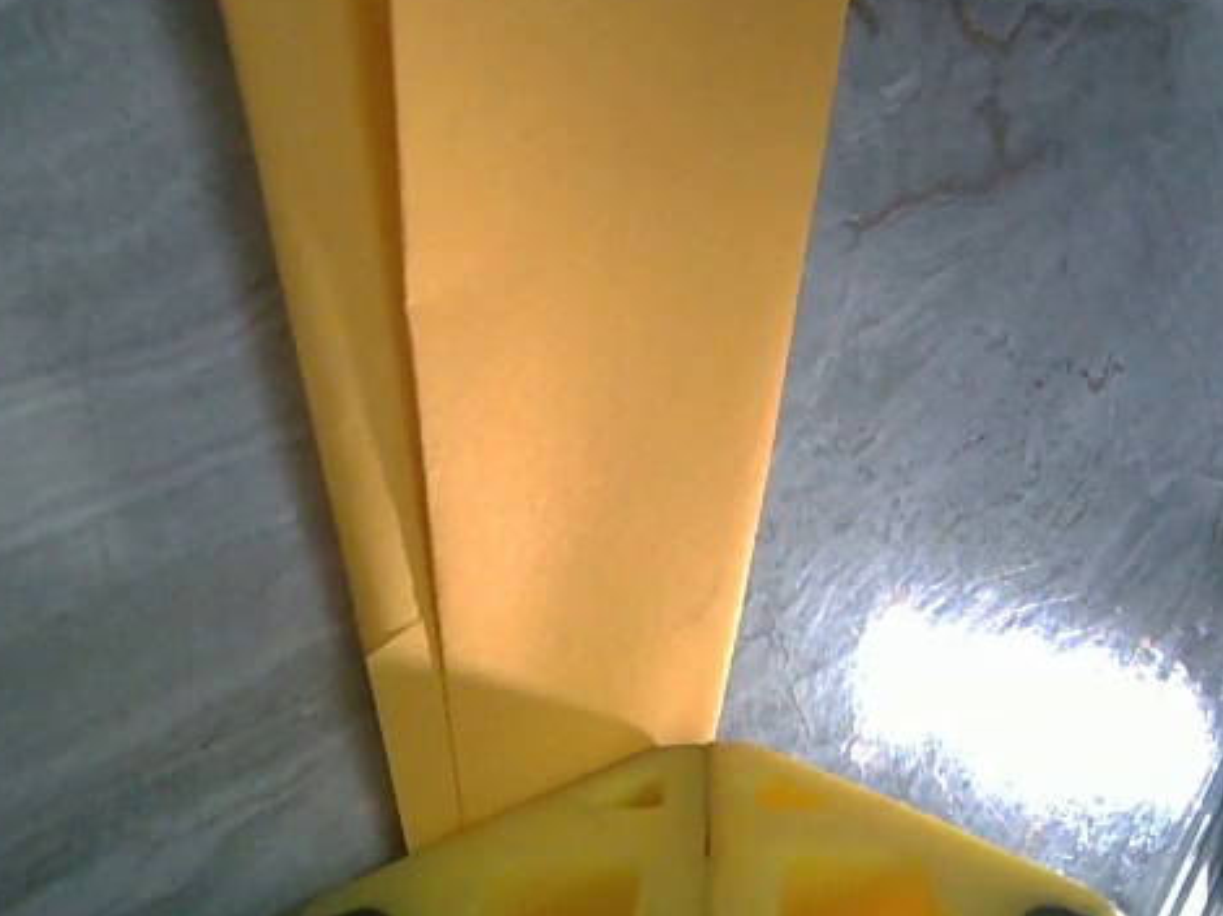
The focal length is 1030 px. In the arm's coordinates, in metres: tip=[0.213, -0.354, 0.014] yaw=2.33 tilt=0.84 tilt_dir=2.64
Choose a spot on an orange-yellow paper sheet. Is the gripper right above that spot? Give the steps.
Orange-yellow paper sheet: at (534, 27)
Where the gripper would land: (671, 789)
Offset right in the image ~ -0.017 m
Offset up in the image ~ 0.065 m
Image right, in the arm's axes = (cos(yaw), sin(yaw)) = (cos(2.33), sin(2.33)) = (-0.688, 0.725)
Image up, in the arm's axes = (-sin(yaw), cos(yaw)) = (-0.725, -0.688)
Move = offset right * image right + offset up * image up = -0.017 * (-0.688, 0.725) + 0.065 * (-0.725, -0.688) = (-0.035, -0.057) m
Target = tip + move = (0.213, -0.354) + (-0.035, -0.057) = (0.178, -0.411) m
Length of the move = sqrt((-0.035)**2 + (-0.057)**2) = 0.067 m
Lined up (within 0.02 m)? 0.067 >= 0.02, so no
